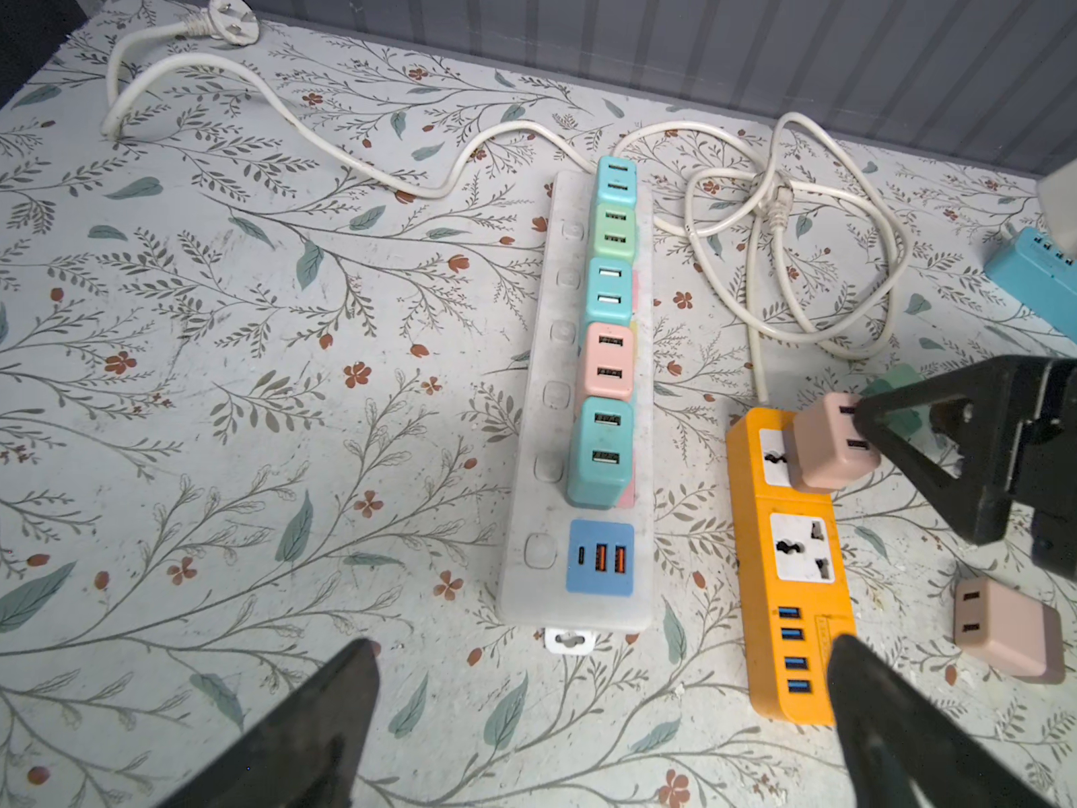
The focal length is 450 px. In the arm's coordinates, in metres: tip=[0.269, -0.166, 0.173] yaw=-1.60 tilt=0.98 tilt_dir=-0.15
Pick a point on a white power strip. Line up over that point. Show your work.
White power strip: at (557, 449)
Going straight down, the gripper lands at: (543, 665)
Gap right in the picture ≈ -0.001 m
Gap up in the picture ≈ 0.099 m
Picture right, in the arm's axes = (cos(yaw), sin(yaw)) = (cos(-1.60), sin(-1.60)) = (-0.029, -1.000)
Picture up, in the arm's axes = (-sin(yaw), cos(yaw)) = (1.000, -0.029)
Move = gap right × picture right + gap up × picture up = -0.001 × (-0.029, -1.000) + 0.099 × (1.000, -0.029) = (0.099, -0.002) m
Goal = tip + move = (0.269, -0.166) + (0.099, -0.002) = (0.368, -0.168) m
Distance to move = √(0.099² + (-0.002)²) = 0.099 m
Lined up before moving (within 0.02 m)? 0.099 ≥ 0.02, so no
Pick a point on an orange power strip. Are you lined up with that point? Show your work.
Orange power strip: at (797, 621)
Going straight down, the gripper lands at: (543, 665)
Gap right in the picture ≈ 0.128 m
Gap up in the picture ≈ 0.019 m
Picture right, in the arm's axes = (cos(yaw), sin(yaw)) = (cos(-1.60), sin(-1.60)) = (-0.029, -1.000)
Picture up, in the arm's axes = (-sin(yaw), cos(yaw)) = (1.000, -0.029)
Move = gap right × picture right + gap up × picture up = 0.128 × (-0.029, -1.000) + 0.019 × (1.000, -0.029) = (0.015, -0.129) m
Goal = tip + move = (0.269, -0.166) + (0.015, -0.129) = (0.284, -0.295) m
Distance to move = √(0.015² + (-0.129)²) = 0.130 m
Lined up (within 0.02 m)? 0.130 ≥ 0.02, so no
